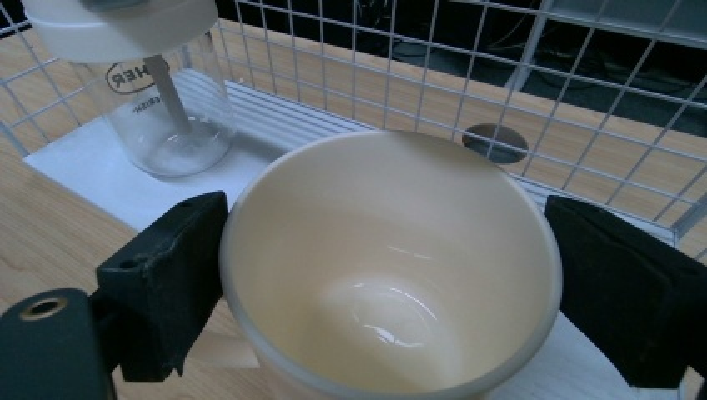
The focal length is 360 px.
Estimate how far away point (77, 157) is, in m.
0.25
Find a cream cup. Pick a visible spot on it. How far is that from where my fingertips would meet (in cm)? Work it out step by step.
Where the fingertips would meet: pixel (381, 227), depth ≈ 11.2 cm
Cream cup: pixel (392, 267), depth ≈ 14.5 cm
Ahead = object depth − fingertip depth = 14.5 − 11.2 = 3.3 cm
Right of the fingertips ≈ 0.7 cm
Down from the fingertips ≈ 1.8 cm
Straight-line distance = √(ahead² + right² + down²) = √(3.3² + 0.7² + 1.8²) = 3.8 cm
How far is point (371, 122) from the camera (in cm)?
29.2
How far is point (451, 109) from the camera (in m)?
0.31
